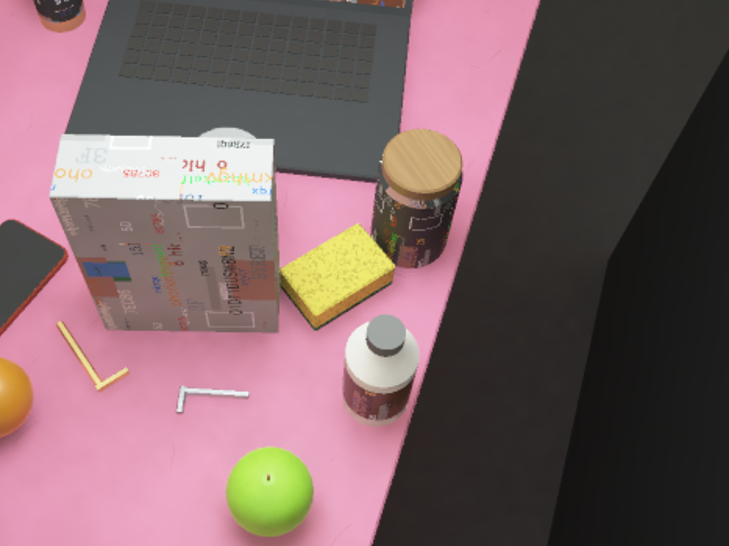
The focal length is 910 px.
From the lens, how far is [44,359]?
797 mm

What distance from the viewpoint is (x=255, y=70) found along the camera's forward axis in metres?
0.96

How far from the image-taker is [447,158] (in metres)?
0.77

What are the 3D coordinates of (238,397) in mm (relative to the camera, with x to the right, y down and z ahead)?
(-110, 108, 785)

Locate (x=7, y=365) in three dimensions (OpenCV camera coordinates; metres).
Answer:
(-0.293, 0.076, 0.735)

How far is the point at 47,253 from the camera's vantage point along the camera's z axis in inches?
33.11

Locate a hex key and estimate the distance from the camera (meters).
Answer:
[206,392], 0.784 meters

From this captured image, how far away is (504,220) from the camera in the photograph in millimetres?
1649

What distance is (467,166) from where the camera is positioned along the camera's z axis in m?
0.93

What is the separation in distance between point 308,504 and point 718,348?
1.299 ft

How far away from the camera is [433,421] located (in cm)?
144.9

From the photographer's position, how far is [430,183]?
0.76 m
